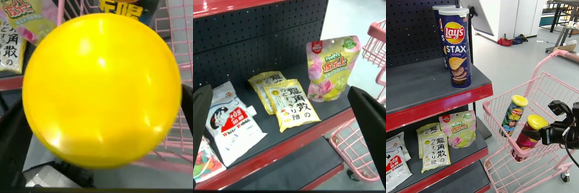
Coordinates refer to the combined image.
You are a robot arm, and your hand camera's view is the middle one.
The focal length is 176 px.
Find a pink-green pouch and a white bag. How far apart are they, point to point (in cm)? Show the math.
Pink-green pouch: pixel (332, 67), depth ≈ 52.4 cm
White bag: pixel (228, 120), depth ≈ 48.8 cm
Offset in the image plane ≈ 34.0 cm
Depth offset = 52.4 − 48.8 = 3.6 cm
Straight-line distance = √(offset in the image plane² + depth offset²) = √(34.0² + 3.6²) = 34.2 cm
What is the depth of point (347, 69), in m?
0.540
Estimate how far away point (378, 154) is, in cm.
9.3
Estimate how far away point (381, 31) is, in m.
0.497
